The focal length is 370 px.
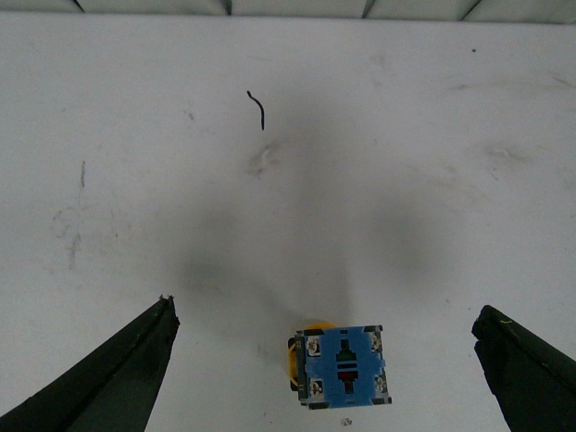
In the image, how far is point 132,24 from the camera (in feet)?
0.955

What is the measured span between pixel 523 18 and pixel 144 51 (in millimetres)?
308

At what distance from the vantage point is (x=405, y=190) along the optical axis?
25.3 cm

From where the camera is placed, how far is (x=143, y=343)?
8.0 cm

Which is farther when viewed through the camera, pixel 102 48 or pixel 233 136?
pixel 102 48

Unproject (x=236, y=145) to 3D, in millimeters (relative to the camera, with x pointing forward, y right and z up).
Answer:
(258, -36, 49)

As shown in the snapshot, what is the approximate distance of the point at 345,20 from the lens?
304mm

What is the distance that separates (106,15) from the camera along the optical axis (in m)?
0.293

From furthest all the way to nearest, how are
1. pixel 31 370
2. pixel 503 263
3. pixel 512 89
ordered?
1. pixel 512 89
2. pixel 503 263
3. pixel 31 370

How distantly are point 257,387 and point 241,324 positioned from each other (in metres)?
0.037

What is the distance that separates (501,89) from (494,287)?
159 millimetres

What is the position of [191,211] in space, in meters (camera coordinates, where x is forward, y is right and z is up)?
(0.240, -0.063, 0.003)

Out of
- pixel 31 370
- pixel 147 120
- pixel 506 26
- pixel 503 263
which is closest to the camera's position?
pixel 31 370

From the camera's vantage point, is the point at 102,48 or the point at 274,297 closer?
the point at 274,297

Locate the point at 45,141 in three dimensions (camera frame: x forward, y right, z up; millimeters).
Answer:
(253, -166, 51)

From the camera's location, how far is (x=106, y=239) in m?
0.231

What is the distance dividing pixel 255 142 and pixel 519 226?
0.190m

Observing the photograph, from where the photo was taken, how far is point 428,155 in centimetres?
26.4

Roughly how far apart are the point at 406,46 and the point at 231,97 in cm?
14.7

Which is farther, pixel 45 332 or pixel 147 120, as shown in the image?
pixel 147 120

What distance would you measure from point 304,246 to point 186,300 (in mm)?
79

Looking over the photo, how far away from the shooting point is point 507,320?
3.56 inches

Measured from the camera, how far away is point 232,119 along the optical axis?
0.872 feet
